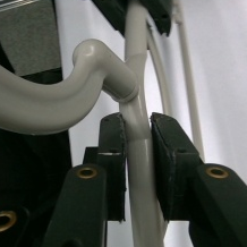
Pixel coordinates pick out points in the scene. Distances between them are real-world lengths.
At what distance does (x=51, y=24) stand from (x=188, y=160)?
1139mm

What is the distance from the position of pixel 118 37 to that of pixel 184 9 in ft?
0.28

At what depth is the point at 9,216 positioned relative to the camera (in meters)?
0.05

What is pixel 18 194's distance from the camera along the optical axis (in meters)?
0.25

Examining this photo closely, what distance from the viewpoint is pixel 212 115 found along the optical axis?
0.24m

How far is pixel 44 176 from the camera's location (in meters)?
0.27

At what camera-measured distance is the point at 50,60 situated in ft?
3.32

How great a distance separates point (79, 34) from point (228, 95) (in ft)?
0.59

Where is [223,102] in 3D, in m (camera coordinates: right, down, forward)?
(0.097, -0.020, 0.241)

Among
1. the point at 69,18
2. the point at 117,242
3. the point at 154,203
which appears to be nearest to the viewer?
the point at 154,203

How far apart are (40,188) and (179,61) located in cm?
20.3

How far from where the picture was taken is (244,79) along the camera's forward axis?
0.810ft

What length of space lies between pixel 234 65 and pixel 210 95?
4.4 centimetres

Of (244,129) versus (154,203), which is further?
(244,129)

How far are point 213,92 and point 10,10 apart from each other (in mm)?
1188

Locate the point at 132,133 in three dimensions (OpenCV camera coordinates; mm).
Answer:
(3, 3, 91)

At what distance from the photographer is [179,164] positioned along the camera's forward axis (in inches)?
2.77

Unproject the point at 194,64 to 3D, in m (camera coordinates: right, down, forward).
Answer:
(0.074, -0.062, 0.259)

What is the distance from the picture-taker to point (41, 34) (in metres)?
1.05

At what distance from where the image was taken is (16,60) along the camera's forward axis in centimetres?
103.5

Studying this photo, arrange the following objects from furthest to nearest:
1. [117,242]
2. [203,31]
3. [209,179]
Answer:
[203,31]
[117,242]
[209,179]

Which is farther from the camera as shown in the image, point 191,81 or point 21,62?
point 21,62

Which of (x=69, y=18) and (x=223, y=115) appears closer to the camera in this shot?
(x=223, y=115)
